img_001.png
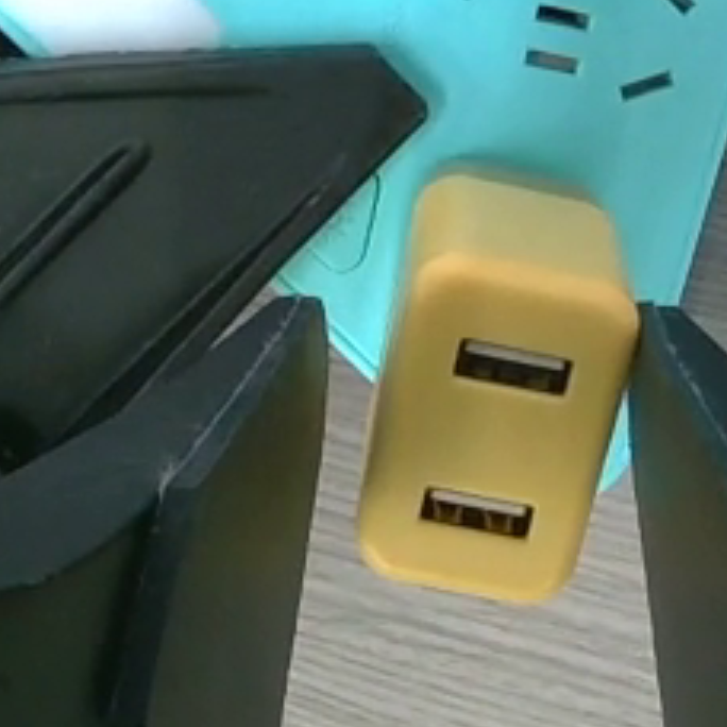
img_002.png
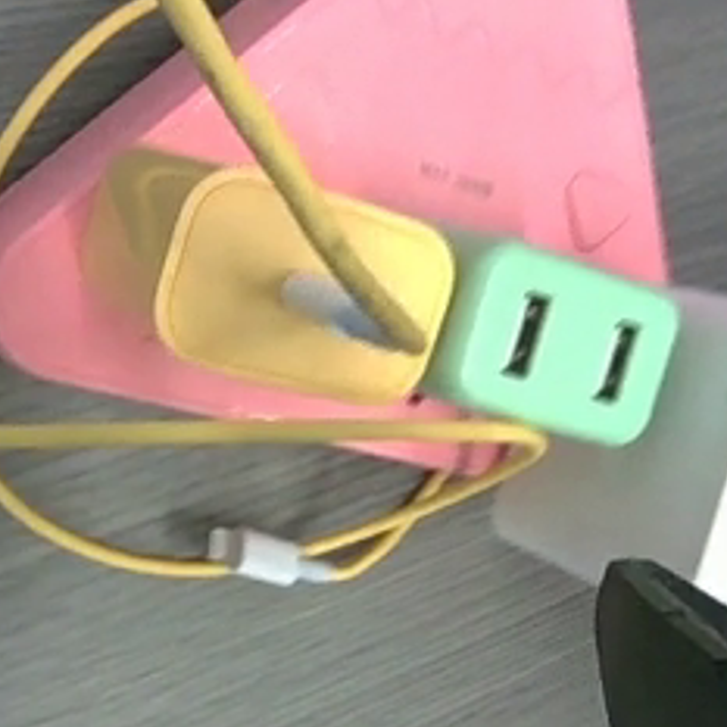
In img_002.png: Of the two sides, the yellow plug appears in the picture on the left.
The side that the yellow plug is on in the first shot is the right.
